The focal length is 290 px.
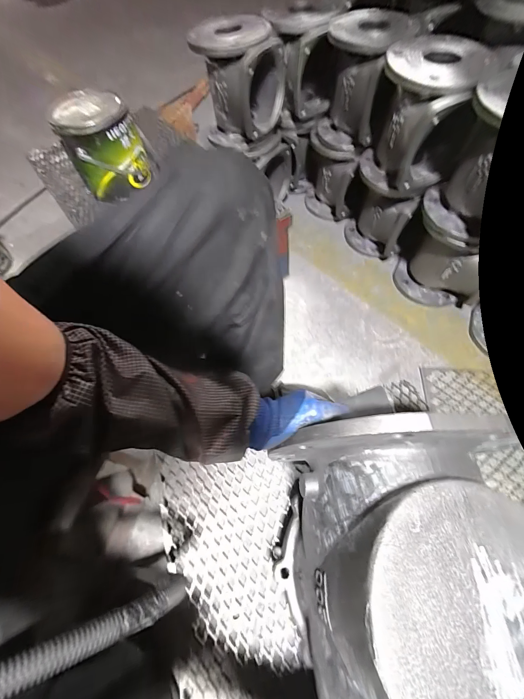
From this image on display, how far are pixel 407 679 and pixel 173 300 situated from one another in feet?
1.21

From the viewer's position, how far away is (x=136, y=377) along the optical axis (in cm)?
26.3

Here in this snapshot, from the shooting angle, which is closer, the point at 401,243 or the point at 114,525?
the point at 114,525

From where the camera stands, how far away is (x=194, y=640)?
1.530ft

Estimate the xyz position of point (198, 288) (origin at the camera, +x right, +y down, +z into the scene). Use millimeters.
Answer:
(-66, -64, 301)

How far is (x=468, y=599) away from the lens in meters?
0.25

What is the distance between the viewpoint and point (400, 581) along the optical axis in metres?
0.24

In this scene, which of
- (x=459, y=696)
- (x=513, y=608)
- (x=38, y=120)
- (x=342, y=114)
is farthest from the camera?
(x=38, y=120)

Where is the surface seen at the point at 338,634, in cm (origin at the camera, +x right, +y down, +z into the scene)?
(7.6, 28.6, 29.0)

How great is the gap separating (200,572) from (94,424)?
413 mm

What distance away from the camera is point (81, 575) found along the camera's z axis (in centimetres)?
48.9

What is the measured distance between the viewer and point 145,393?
0.883 ft

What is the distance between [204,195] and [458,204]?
0.51 metres

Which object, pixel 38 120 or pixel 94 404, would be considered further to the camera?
pixel 38 120

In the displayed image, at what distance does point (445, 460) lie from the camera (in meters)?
0.32

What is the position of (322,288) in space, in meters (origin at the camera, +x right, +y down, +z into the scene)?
(0.161, -0.164, 0.772)

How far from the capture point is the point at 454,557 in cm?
26.0

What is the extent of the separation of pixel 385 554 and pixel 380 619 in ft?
0.15

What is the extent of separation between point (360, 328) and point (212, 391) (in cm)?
50.3

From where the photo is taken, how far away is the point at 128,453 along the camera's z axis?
553 mm

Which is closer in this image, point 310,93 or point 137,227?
point 137,227

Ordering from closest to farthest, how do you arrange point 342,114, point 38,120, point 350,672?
point 350,672 → point 342,114 → point 38,120

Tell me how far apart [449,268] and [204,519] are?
0.73m
